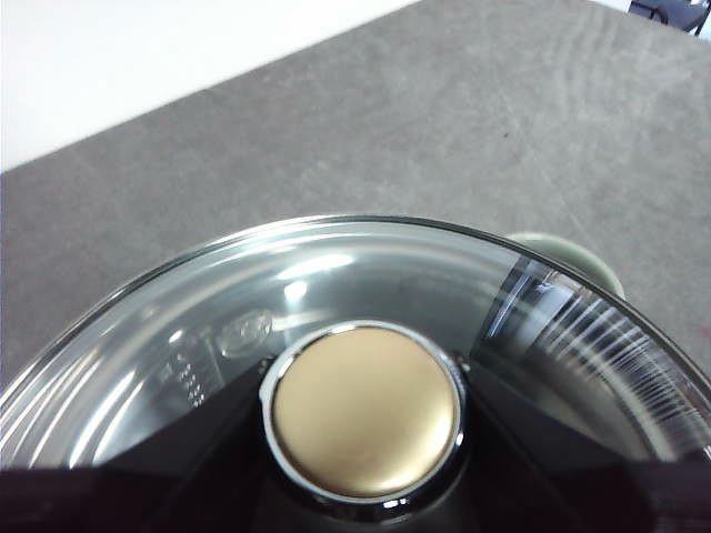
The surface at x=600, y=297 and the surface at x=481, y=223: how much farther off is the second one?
0.273 meters.

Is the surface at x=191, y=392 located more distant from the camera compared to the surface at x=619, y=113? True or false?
False.

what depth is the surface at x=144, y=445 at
0.086 meters.

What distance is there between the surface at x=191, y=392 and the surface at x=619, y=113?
0.544 meters.

